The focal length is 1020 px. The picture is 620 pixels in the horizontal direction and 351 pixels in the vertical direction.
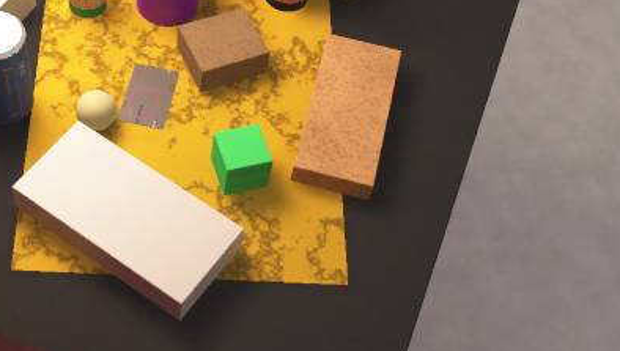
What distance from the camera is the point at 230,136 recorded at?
3.577 feet

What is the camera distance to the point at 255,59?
3.855ft

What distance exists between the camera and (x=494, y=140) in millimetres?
2181

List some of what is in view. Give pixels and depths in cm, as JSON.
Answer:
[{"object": "card", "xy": [148, 96], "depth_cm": 116.4}, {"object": "ball", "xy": [96, 109], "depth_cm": 109.4}]

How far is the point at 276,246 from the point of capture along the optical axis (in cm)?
108.4

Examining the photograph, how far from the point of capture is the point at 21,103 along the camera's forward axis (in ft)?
3.591

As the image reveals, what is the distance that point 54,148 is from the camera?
1.061m

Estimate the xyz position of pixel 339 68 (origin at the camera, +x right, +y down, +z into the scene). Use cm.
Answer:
(3.2, -12.3, 119.1)

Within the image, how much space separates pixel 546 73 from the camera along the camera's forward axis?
230.3cm

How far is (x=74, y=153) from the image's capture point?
106.2 centimetres

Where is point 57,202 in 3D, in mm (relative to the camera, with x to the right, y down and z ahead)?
(-260, 27, 1027)
